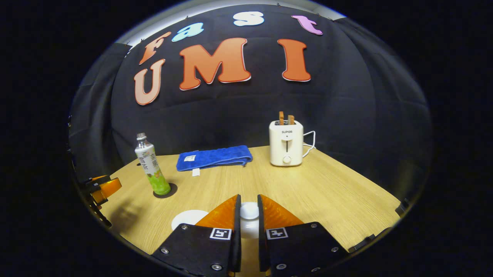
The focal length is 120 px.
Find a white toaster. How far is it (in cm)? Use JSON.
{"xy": [285, 134], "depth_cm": 40.9}
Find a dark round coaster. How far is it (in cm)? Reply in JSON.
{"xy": [170, 193], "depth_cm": 31.0}
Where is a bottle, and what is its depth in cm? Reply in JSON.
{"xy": [144, 150], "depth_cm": 25.1}
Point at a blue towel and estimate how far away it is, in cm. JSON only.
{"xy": [235, 155], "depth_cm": 54.2}
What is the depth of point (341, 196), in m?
0.21
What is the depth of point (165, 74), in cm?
49.2
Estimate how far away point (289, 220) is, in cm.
8.3
